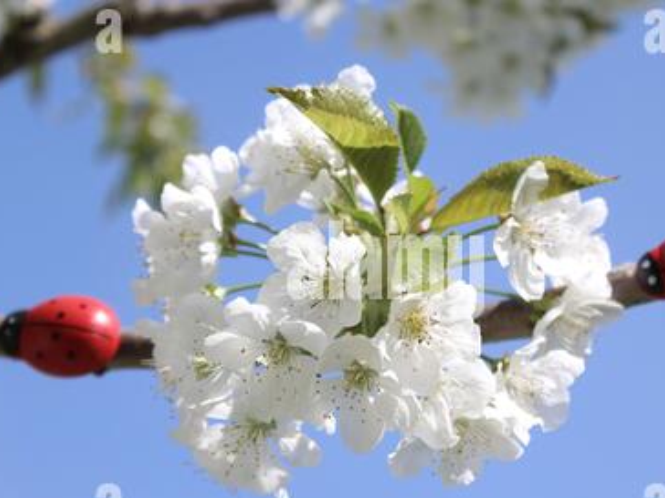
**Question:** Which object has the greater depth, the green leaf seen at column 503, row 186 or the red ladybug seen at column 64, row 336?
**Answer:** Looks like the red ladybug.

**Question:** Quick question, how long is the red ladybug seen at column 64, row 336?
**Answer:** I'd say 1.3 inches.

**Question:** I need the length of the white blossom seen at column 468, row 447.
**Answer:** It's 1.3 inches long.

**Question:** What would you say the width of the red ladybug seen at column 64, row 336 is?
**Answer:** It's about 0.9 inches across.

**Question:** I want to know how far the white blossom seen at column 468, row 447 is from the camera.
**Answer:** I'd say 13.7 inches.

